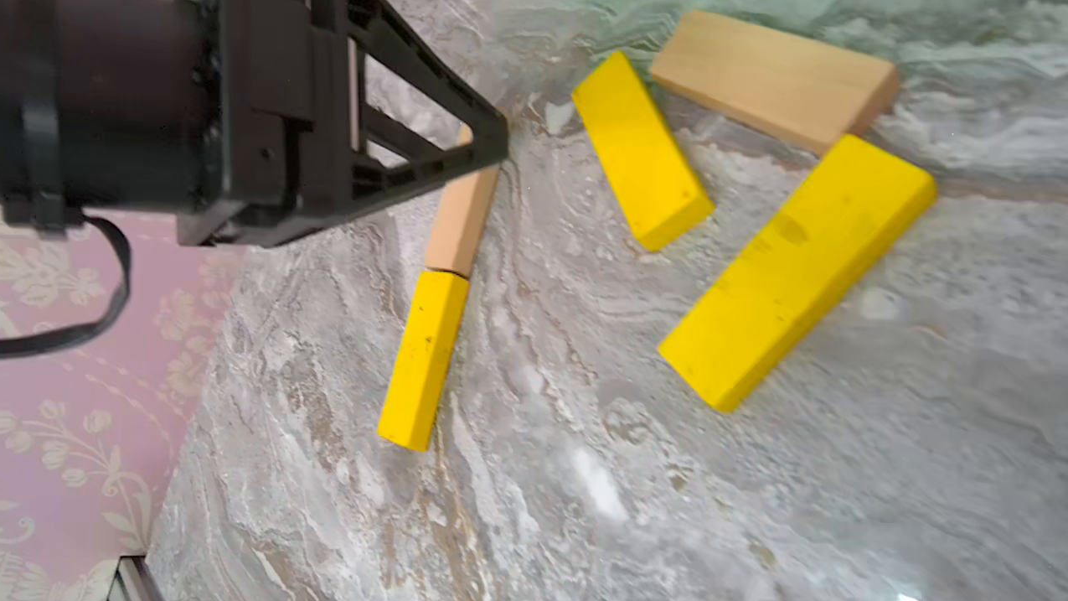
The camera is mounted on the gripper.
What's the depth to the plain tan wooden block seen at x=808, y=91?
19.6 centimeters
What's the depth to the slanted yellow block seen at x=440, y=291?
31.1 centimeters
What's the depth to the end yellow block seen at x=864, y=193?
17.5 centimeters
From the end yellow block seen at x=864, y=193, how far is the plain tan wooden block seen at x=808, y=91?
4.3 centimeters
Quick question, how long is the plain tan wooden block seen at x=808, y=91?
8.9 centimeters
